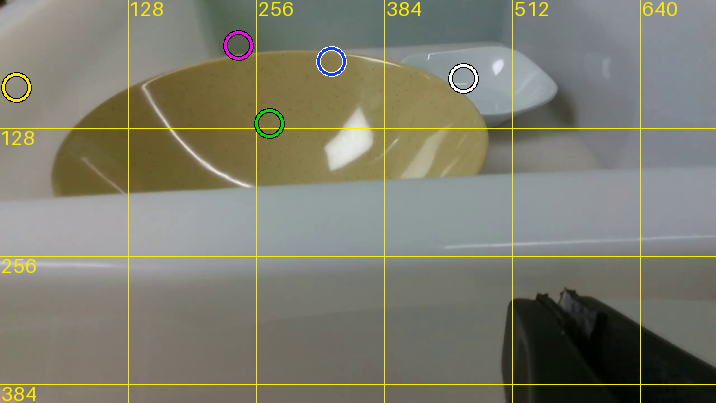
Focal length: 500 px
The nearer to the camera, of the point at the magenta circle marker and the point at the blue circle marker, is the point at the blue circle marker.
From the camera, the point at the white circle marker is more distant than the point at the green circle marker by 14 cm.
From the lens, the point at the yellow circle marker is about 23 cm away.
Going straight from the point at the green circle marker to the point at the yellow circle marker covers 16 cm.
